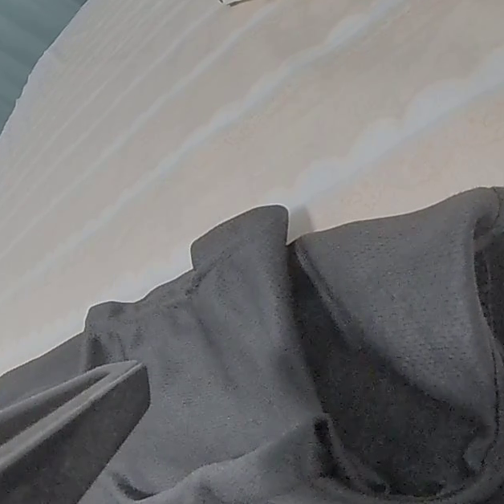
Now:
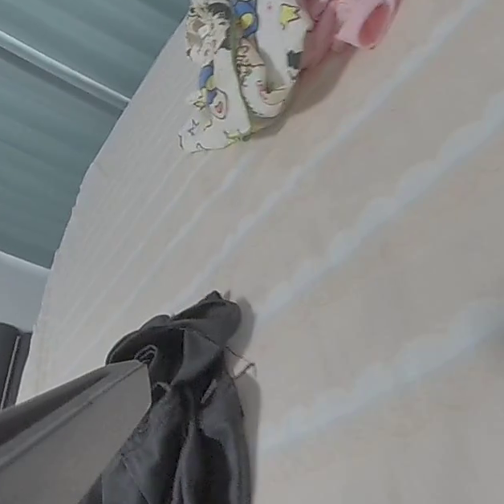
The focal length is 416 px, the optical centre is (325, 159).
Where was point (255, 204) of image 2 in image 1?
[456, 65]
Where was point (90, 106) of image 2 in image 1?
out of view
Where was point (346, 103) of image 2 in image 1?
out of view
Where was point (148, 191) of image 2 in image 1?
[139, 69]
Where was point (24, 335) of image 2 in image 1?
out of view
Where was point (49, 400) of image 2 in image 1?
on the gripper
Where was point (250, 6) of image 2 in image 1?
out of view
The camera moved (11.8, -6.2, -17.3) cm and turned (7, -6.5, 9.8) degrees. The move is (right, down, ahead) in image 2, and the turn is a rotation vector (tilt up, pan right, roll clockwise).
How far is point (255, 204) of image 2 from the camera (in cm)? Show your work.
In image 1: (456, 65)
Lens distortion: too large to triangulate
Depth by eye: about 32.5 cm
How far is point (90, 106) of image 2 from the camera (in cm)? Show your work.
In image 1: out of view, so can't triangulate
Depth by eye: about 177.1 cm
